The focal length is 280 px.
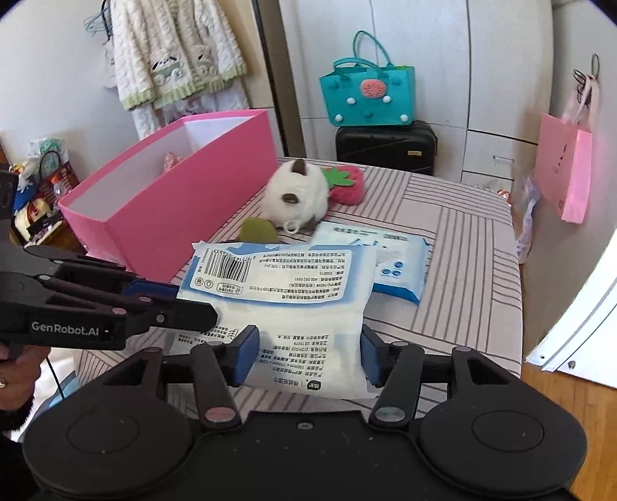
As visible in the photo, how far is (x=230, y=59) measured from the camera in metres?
0.972

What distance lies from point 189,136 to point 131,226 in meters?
0.326

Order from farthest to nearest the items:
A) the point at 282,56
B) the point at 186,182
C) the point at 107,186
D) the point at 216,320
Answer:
the point at 282,56
the point at 107,186
the point at 186,182
the point at 216,320

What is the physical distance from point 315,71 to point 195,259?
1.096m

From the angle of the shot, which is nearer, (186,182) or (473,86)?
(186,182)

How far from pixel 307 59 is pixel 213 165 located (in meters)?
0.936

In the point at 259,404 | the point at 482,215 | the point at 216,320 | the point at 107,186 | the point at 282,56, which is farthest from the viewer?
the point at 282,56

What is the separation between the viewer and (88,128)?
1098 millimetres

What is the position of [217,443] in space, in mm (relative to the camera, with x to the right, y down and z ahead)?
(-17, 34, 47)

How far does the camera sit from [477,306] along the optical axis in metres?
0.233

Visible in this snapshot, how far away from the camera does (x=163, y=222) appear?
283 mm

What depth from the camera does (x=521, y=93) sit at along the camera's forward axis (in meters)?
0.683

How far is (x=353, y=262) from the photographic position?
0.161 m

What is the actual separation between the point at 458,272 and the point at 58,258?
1.157 ft

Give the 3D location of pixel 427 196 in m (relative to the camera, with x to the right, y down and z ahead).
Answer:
(0.169, -0.098, 0.363)

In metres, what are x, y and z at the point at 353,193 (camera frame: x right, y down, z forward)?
(0.061, -0.093, 0.349)

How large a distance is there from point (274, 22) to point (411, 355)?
1368 mm

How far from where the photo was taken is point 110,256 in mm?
277

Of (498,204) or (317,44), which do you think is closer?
(498,204)

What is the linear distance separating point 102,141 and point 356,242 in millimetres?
1645

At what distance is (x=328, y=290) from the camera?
0.516 ft

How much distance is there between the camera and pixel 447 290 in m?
0.252

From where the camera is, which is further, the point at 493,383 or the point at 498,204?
the point at 498,204
